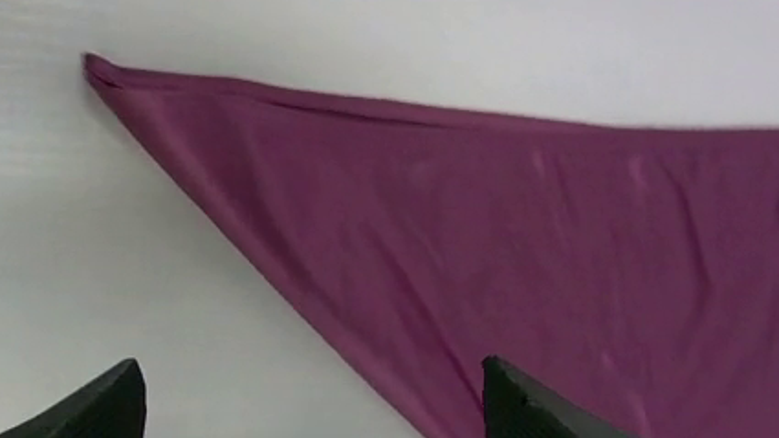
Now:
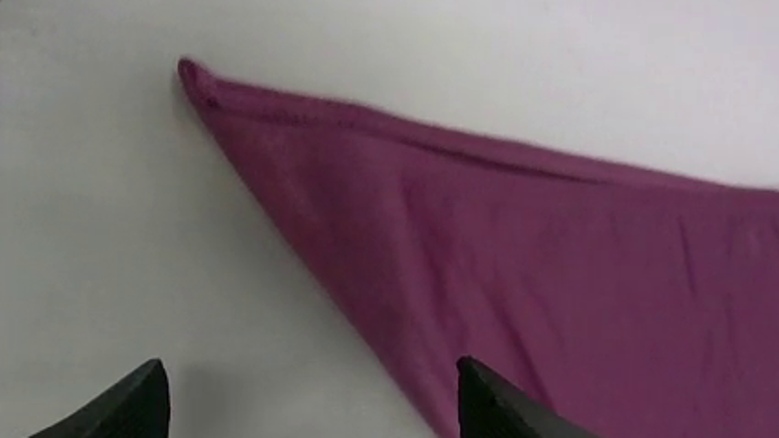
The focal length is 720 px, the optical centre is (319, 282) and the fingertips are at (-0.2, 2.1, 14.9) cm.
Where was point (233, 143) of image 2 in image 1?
[136, 123]
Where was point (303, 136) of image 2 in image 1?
[191, 110]
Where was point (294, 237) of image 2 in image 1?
[203, 204]
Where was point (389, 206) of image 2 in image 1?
[266, 159]
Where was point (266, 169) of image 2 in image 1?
[167, 143]
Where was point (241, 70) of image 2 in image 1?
[136, 59]
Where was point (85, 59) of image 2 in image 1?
[13, 62]
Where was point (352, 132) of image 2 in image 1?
[231, 102]
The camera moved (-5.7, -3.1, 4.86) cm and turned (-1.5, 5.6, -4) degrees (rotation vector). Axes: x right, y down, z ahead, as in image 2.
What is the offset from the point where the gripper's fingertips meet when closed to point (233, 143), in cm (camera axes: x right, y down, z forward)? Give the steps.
In image 1: (136, 123)
Lens distortion: small
With the camera's turn undone = (136, 123) rotated by (1.5, -5.6, 4) degrees = (70, 83)
Shift in x = 70 - 233 = -163 px
Pixels from centre = 70 - 319 = -249 px
Depth = (focal length × move right - pixels from centre × move ahead) / shift = (720 × (-5.7) - (-249) × 4.86) / (-163) = (-4104 - (-1210.14)) / (-163) = -2893.86 / (-163) = 17.8 cm
Right of the camera = (x - centre x) × depth / focal length = (233 - 319) × 17.8 / 720 = -2.1 cm
Down from the camera = (y - centre y) × depth / focal length = (143 - 282) × 17.8 / 720 = -3.4 cm
Offset = (right, down, depth) - fingertips = (-2.1, -3.4, 17.8) - (-0.2, 2.1, 14.9) = (-1.9, -5.5, 2.9) cm
Between the fingers? no
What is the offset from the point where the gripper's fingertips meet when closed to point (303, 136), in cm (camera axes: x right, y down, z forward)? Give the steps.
In image 1: (191, 110)
Lens distortion: small
With the camera's turn undone = (191, 110) rotated by (1.5, -5.6, 4) degrees = (129, 75)
Shift in x = 129 - 303 = -174 px
Pixels from centre = 129 - 319 = -190 px
Depth = (focal length × move right - pixels from centre × move ahead) / shift = (720 × (-5.7) - (-190) × 4.86) / (-174) = (-4104 - (-923.4)) / (-174) = -3180.6 / (-174) = 18.3 cm
Right of the camera = (x - centre x) × depth / focal length = (303 - 319) × 18.3 / 720 = -0.4 cm
Down from the camera = (y - centre y) × depth / focal length = (136 - 282) × 18.3 / 720 = -3.7 cm
Offset = (right, down, depth) - fingertips = (-0.4, -3.7, 18.3) - (-0.2, 2.1, 14.9) = (-0.2, -5.8, 3.4) cm
Between the fingers? no
